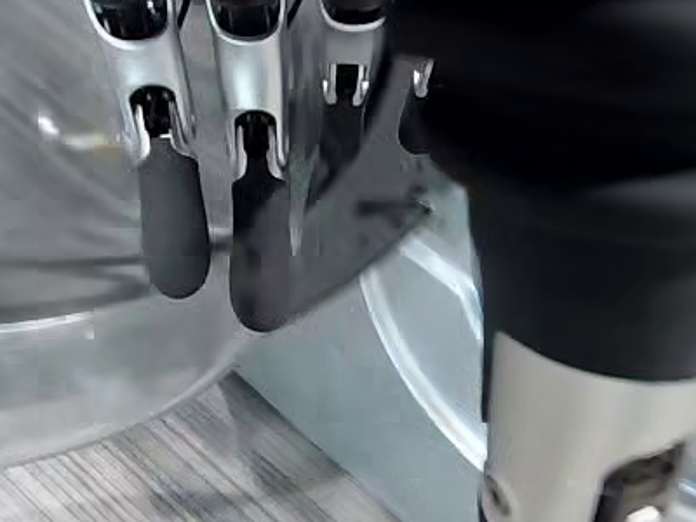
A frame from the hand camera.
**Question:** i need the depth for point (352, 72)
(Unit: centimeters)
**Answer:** 14.8 centimeters.

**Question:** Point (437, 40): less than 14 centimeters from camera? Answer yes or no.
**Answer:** Yes.

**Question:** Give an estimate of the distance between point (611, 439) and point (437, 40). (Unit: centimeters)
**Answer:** 6.0 centimeters.

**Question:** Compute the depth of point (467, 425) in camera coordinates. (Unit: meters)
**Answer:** 0.397 meters.

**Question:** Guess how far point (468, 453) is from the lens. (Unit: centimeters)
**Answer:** 41.4 centimeters.

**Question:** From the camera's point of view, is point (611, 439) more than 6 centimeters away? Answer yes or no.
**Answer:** Yes.

